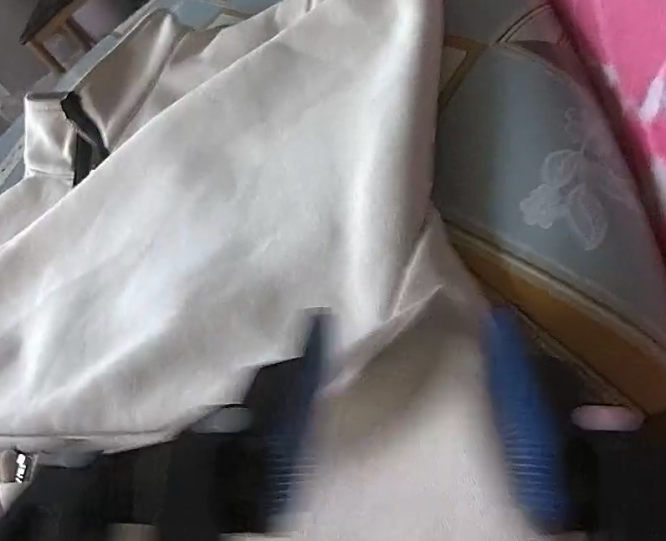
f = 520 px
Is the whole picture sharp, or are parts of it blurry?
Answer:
Parts are blurry, especially the gripper fingers at the bottom.
Could you figure out which of the surface at 445,488 and the surface at 243,288 is farther away?
Answer:
It would be the surface at 243,288.
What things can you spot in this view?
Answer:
Cream garment, blue-and-black gripper fingers, floral-patterned surface, pink and white fabric
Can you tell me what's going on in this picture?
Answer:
A gripper with blue-tipped fingers is reaching over a pale, smooth garment spread on a grey-blue surface with a floral pattern.
What distance separates the cream jacket at 232,200 from the camera? Report lengths in mm.
Answer:
I'd estimate 221 mm.
